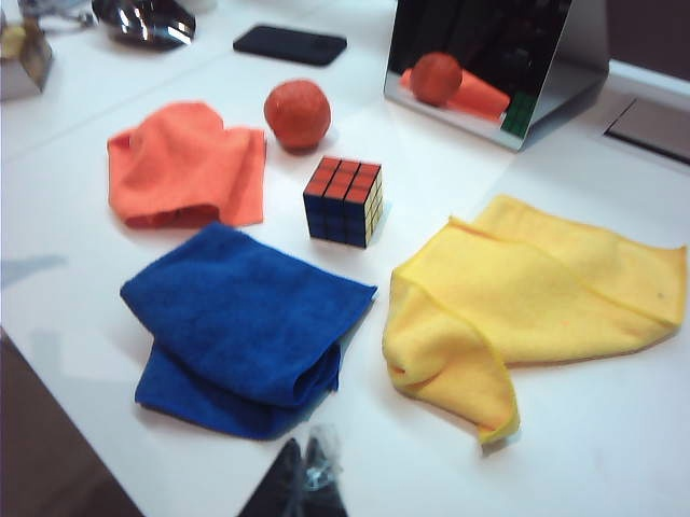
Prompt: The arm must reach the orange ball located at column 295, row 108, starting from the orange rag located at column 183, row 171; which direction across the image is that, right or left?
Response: Right

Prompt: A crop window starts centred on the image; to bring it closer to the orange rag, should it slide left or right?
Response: Left

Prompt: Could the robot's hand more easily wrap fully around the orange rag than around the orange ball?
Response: No

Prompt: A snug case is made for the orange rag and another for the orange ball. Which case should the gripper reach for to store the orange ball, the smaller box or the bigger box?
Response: The smaller box

